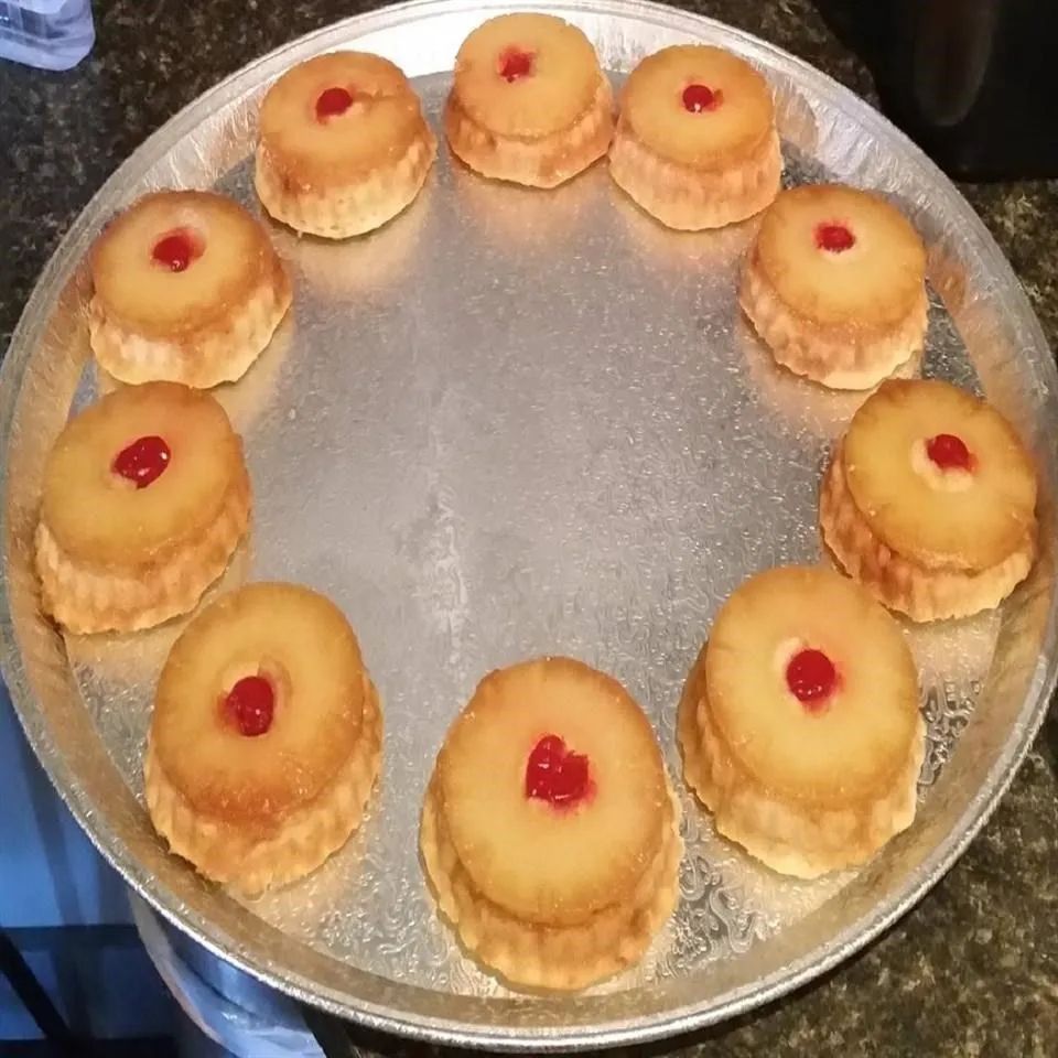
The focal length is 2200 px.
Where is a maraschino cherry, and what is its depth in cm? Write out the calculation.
Pixel: (557, 774)
Edge pixels: (536, 744), (576, 802)
Size in the image = √((576 − 536)² + (802 − 744)²) = 70 px
True size ≈ 2.2 cm
Depth = focal length × true size / size in the image = 2200 × 2.2 / 70 = 69.1 cm
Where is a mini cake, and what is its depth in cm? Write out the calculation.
Pixel: (552, 827)
Edge pixels: (542, 661), (562, 985)
Size in the image = √((562 − 542)² + (985 − 661)²) = 325 px
True size ≈ 10.2 cm
Depth = focal length × true size / size in the image = 2200 × 10.2 / 325 = 69.0 cm
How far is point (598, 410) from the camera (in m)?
0.829
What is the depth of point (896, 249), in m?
0.820
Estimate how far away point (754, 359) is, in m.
0.835
